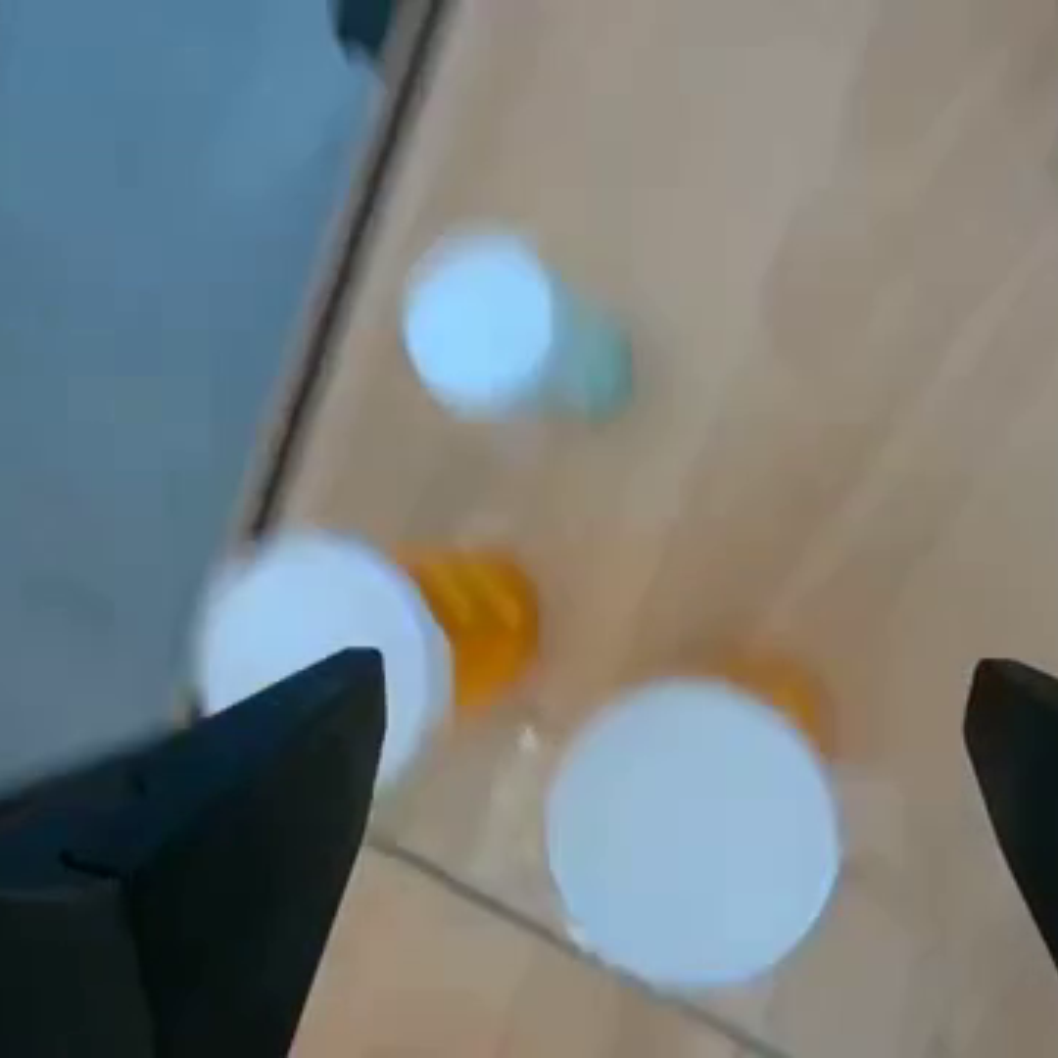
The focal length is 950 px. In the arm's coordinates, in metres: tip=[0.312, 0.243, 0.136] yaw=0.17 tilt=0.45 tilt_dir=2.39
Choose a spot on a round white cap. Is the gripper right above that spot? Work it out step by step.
Round white cap: at (483, 298)
Spot straight below the gripper: (772, 627)
Gap right in the picture: about -0.040 m
Gap up in the picture: about 0.059 m
Picture right, in the arm's axes = (cos(yaw), sin(yaw)) = (cos(0.17), sin(0.17)) = (0.986, 0.169)
Picture up, in the arm's axes = (-sin(yaw), cos(yaw)) = (-0.169, 0.986)
Move = gap right * picture right + gap up * picture up = -0.040 * (0.986, 0.169) + 0.059 * (-0.169, 0.986) = (-0.049, 0.051) m
Goal = tip + move = (0.312, 0.243) + (-0.049, 0.051) = (0.263, 0.294) m
Length of the move = sqrt((-0.049)^2 + 0.051^2) = 0.071 m
Lined up (within 0.02 m)? 0.071 >= 0.02, so no
